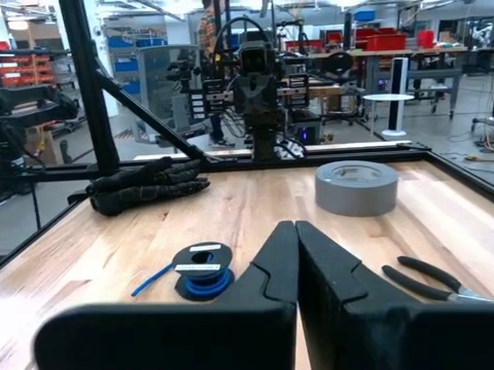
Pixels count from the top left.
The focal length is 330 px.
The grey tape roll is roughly 124 mm across.
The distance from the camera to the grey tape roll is 517 mm.
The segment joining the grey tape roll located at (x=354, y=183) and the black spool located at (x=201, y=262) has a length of 267 mm.
